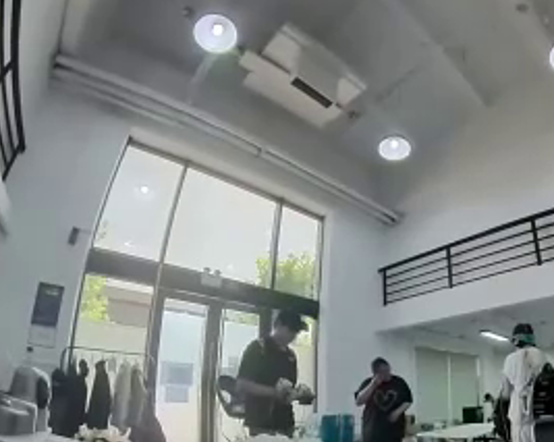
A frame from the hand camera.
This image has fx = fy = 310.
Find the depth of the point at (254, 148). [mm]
5402 mm
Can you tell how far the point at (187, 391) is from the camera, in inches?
155.1 in
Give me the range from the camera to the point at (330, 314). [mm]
5148 mm
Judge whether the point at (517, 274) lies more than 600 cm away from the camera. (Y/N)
N
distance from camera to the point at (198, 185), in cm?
531.5 cm
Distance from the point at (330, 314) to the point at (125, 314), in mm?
3088 mm
